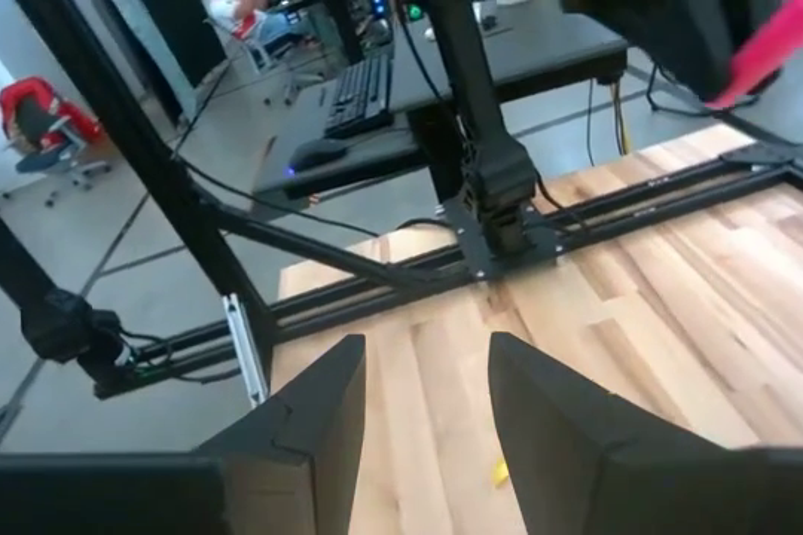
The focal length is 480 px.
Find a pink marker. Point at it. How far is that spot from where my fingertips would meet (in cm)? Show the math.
Where the fingertips would meet: at (432, 353), depth ≈ 10.9 cm
Pink marker: at (794, 27), depth ≈ 14.6 cm
Ahead = object depth − fingertip depth = 14.6 − 10.9 = 3.7 cm
Right of the fingertips ≈ 11.5 cm
Down from the fingertips ≈ -9.3 cm
Total distance = √(ahead² + right² + down²) = √(3.7² + 11.5² + (-9.3)²) = 15.2 cm
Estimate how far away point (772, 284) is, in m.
0.52
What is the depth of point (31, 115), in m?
4.37
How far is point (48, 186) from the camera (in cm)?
491.3
